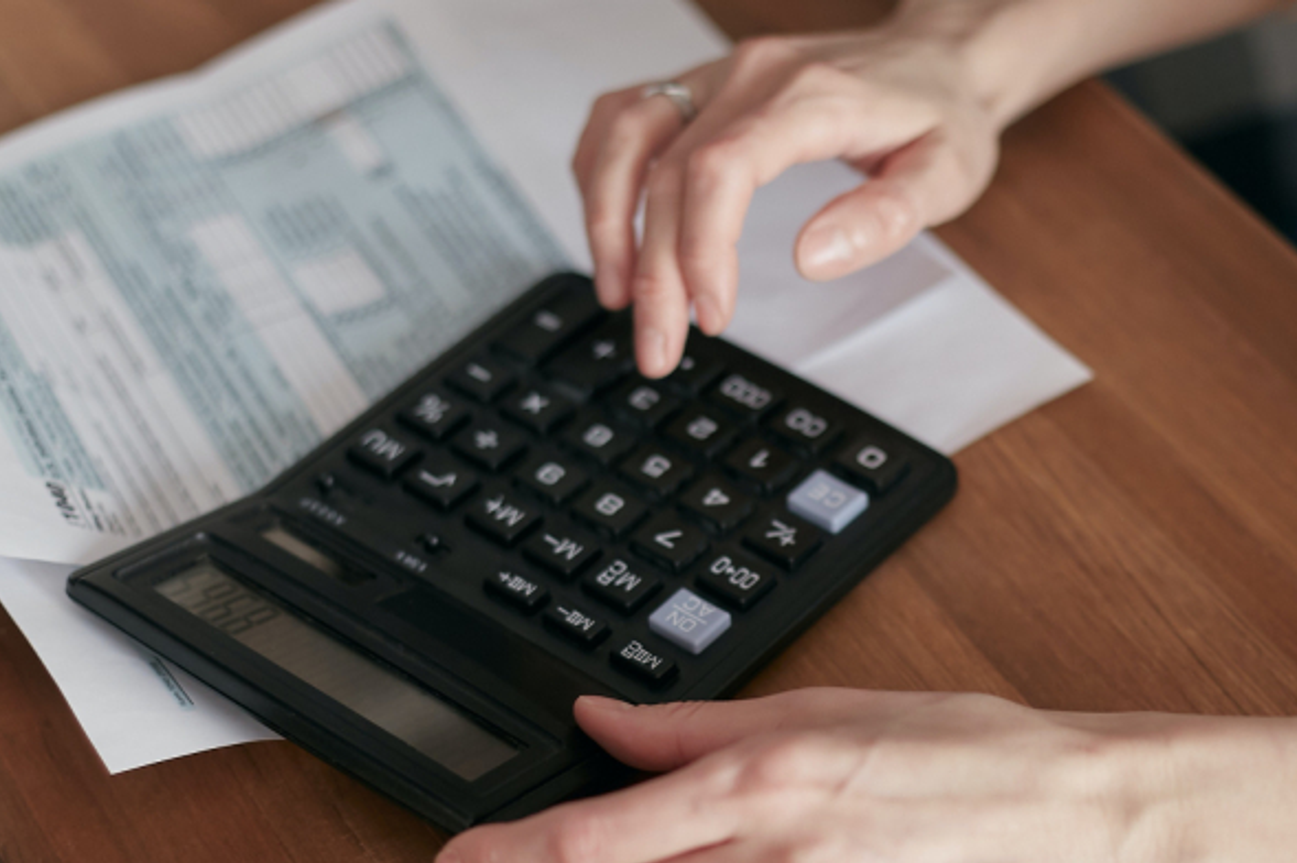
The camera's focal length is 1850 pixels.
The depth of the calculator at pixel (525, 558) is 43.4 centimetres.
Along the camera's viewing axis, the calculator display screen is 40.8 centimetres out.
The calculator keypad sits 44.6 centimetres from the camera.
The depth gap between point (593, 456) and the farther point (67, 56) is 14.3 centimetres.
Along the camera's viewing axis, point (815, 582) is 43.1 centimetres out.
